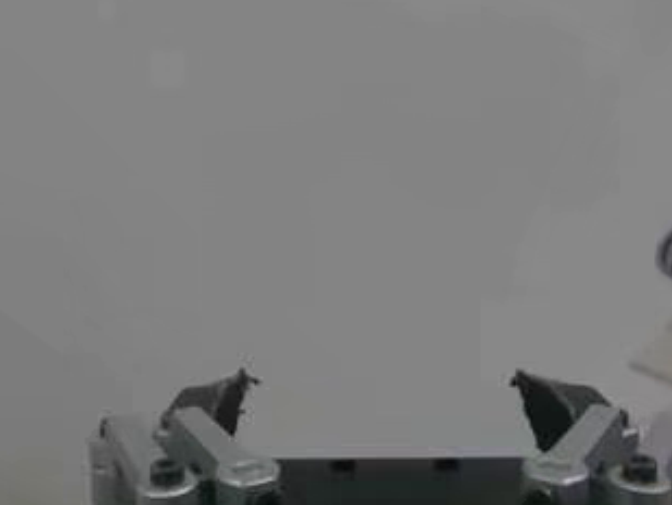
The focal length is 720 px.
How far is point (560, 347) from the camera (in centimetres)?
69.2

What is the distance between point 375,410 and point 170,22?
16.47 inches

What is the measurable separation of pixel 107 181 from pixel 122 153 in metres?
0.03

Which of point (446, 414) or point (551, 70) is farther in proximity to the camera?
point (446, 414)

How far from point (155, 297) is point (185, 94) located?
19.7 cm

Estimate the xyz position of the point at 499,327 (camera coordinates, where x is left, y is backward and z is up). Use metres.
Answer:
(-0.157, -0.691, -0.072)

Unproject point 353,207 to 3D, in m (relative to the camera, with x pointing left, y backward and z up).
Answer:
(-0.017, -0.677, 0.042)

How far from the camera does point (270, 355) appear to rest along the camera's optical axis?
706 millimetres

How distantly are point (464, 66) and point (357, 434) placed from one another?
0.37m

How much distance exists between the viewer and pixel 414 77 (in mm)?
653

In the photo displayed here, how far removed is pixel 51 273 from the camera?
70.5cm

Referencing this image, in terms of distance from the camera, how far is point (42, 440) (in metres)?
0.73

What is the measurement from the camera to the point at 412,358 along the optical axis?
70.0 cm

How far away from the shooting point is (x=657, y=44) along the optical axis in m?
0.64

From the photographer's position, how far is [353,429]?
2.347ft

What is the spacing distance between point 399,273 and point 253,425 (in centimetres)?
21.0

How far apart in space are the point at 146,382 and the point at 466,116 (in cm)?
40.4

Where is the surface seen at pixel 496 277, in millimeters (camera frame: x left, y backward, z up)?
(-154, -682, -23)

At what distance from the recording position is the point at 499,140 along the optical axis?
0.66 meters
